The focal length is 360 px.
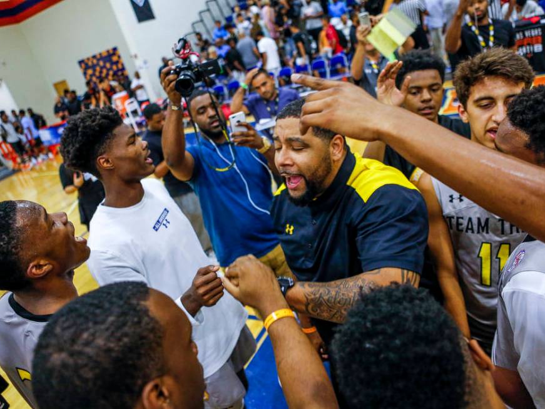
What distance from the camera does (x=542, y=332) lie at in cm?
109

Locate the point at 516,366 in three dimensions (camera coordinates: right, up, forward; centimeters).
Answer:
(92, -61, 136)

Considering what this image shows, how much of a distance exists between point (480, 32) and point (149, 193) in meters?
4.81

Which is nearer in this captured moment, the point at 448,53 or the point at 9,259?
the point at 9,259

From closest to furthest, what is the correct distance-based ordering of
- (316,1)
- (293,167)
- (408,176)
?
1. (293,167)
2. (408,176)
3. (316,1)

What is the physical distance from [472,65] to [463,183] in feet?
4.98

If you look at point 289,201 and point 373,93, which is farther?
point 373,93

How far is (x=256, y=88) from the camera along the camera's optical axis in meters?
5.09

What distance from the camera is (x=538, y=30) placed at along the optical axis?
7025 mm

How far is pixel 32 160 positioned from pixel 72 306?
1708 centimetres

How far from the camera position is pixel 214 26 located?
17112mm

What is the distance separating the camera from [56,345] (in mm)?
830

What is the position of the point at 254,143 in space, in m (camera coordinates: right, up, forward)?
(-0.14, 0.48, 2.79)

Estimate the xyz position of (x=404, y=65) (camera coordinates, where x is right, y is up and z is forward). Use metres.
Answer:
(1.00, 1.05, 2.73)

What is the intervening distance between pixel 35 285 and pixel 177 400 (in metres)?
0.97

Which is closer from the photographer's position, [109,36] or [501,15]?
[501,15]

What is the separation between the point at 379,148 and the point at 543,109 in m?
1.03

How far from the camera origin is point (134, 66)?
52.6 feet

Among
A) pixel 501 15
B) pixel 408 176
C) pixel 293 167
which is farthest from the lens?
pixel 501 15

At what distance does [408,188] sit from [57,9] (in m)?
19.9

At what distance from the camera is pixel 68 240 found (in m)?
1.62

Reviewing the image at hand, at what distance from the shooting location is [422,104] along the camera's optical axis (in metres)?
2.65

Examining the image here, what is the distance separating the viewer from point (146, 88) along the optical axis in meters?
14.5
